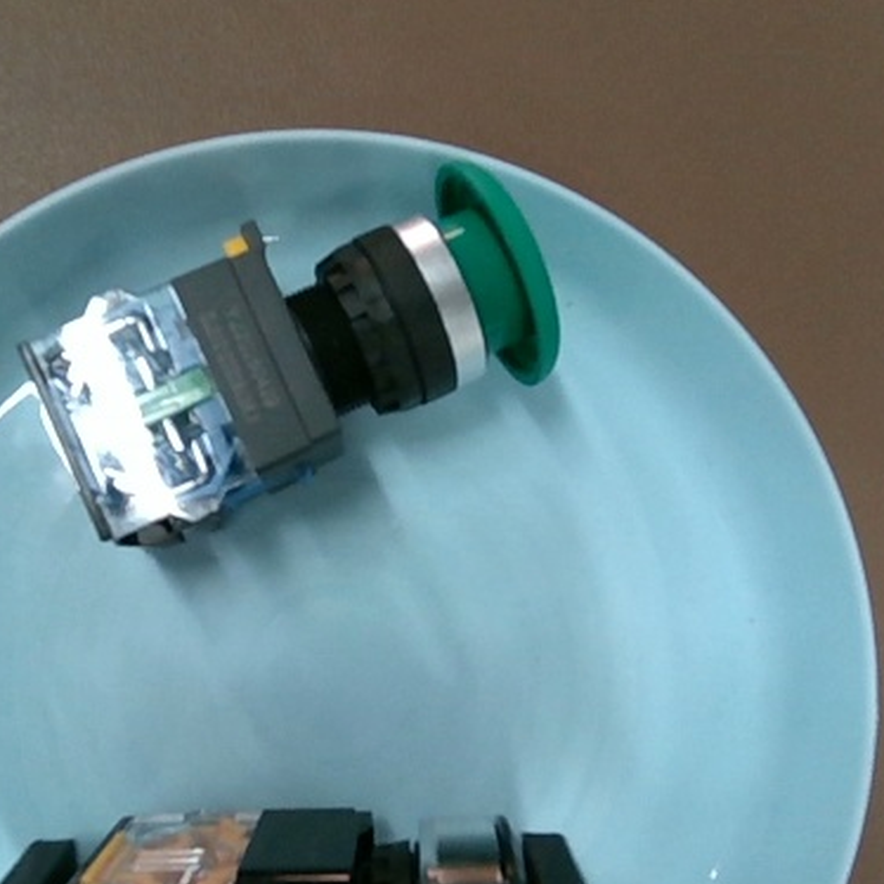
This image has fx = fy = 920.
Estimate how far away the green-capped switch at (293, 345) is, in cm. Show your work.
Real size ≈ 7.9 cm
Opposite edges: (62, 446), (534, 241)
Size in pixels = √((534 - 62)² + (446 - 241)²) = 515 px
Depth = focal length · real size / size in pixels = 920 · 7.9 / 515 = 14.1 cm
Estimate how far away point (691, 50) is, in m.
0.18
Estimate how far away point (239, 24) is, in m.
0.17
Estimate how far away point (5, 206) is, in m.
0.17
